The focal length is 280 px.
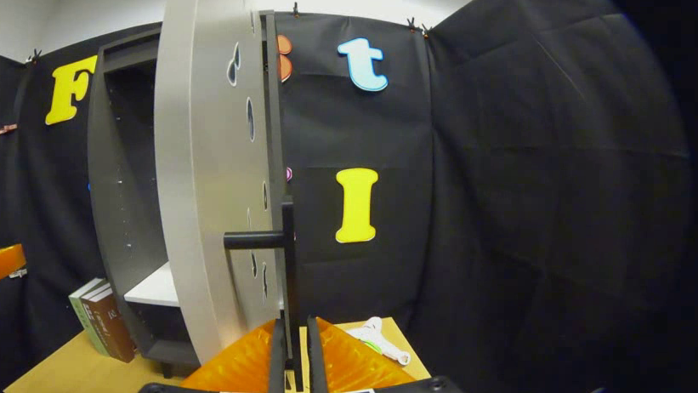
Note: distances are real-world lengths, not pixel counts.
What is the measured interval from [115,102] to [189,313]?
0.48 m

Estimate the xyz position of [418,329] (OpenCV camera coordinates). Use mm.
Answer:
(358, 686, 1108)

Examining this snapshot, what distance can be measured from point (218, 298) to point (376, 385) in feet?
0.25

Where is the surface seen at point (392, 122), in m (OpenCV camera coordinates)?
(0.169, -0.307, 0.970)

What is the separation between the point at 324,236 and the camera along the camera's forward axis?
37.80 inches

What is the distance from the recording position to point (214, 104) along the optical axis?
4.22 inches

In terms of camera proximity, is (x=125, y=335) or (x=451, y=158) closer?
(x=125, y=335)

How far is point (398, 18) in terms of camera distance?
941 mm

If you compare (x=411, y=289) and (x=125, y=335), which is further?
(x=411, y=289)

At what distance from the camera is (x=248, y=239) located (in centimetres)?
11.3

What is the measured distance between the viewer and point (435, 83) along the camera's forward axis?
3.174 feet

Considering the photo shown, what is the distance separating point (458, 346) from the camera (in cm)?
84.8

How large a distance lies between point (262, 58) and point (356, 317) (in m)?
1.09

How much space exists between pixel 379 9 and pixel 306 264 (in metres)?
1.23

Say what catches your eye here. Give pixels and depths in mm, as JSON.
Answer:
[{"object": "door", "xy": [209, 166], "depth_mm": 100}, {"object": "cabinet", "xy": [116, 182], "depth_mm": 345}, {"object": "books", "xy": [99, 319], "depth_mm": 384}]

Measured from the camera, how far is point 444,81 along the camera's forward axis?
3.011ft

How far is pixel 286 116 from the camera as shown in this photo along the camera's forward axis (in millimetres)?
858
